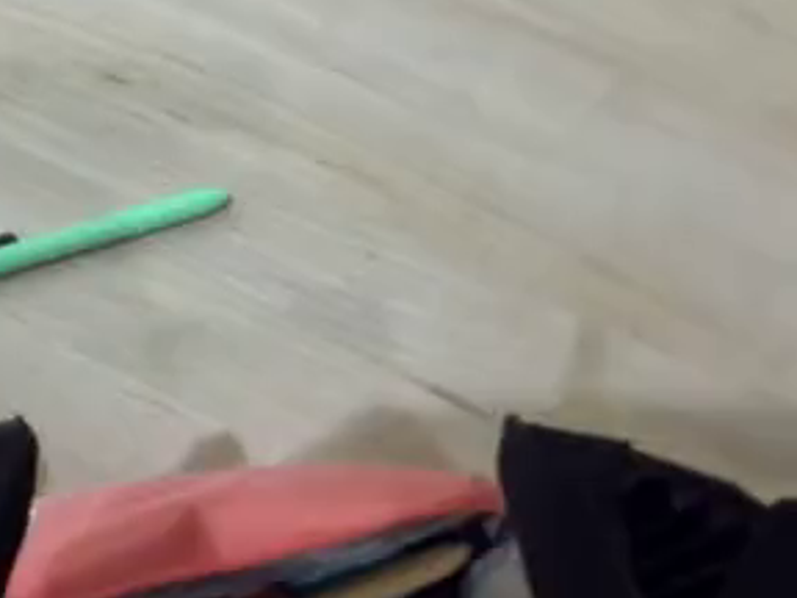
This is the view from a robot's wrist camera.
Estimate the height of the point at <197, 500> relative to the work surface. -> roughly 7.0 cm
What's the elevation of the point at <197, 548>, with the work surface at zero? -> roughly 7.6 cm
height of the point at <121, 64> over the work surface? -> roughly 0.0 cm
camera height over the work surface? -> roughly 36.9 cm
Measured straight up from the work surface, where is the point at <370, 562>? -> roughly 4.6 cm
